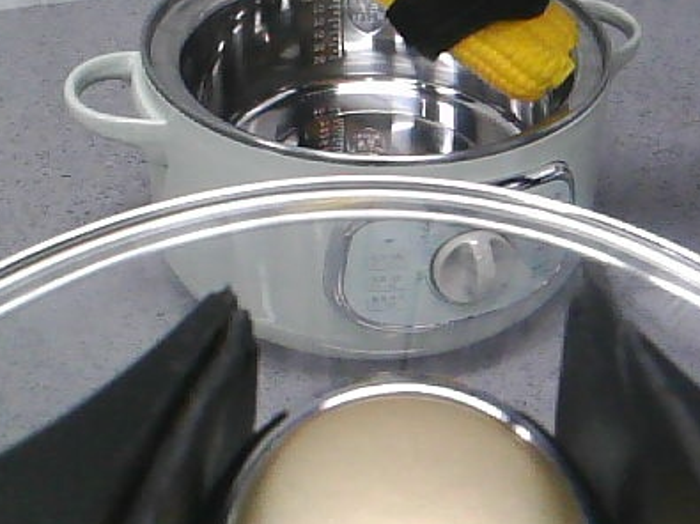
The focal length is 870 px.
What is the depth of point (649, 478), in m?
0.09
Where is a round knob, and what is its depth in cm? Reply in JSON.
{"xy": [474, 264], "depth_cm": 37.3}
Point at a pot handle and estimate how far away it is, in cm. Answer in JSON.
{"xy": [124, 64], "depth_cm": 43.5}
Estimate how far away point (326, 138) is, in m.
0.53
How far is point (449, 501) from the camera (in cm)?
9.4
